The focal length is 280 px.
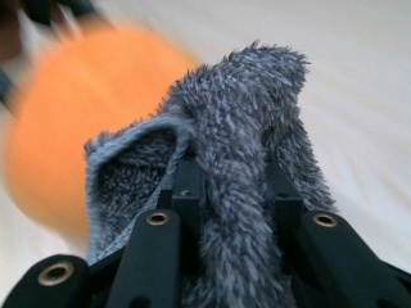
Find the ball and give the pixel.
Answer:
(67, 128)

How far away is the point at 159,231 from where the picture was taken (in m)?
0.063

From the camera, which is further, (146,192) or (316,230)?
(146,192)

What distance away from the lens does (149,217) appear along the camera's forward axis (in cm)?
6.9

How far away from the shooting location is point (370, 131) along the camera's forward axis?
0.634 ft

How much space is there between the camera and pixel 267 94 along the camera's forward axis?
0.091 meters

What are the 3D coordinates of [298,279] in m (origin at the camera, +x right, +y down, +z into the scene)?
(0.023, 0.031, 0.069)

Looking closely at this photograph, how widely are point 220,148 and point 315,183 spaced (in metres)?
0.041

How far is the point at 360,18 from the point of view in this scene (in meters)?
0.299

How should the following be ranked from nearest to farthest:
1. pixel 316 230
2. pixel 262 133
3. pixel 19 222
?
pixel 316 230 < pixel 262 133 < pixel 19 222

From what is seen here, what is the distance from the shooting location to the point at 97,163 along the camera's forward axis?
0.092m

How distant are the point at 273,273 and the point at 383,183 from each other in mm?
132

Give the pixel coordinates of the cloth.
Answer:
[247, 104]

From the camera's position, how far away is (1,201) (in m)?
0.180

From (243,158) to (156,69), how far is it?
0.068 meters

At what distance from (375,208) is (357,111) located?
0.083m

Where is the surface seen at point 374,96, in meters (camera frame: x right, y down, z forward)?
(0.129, -0.044, 0.216)

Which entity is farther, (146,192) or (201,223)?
(146,192)

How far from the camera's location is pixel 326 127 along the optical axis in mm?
199
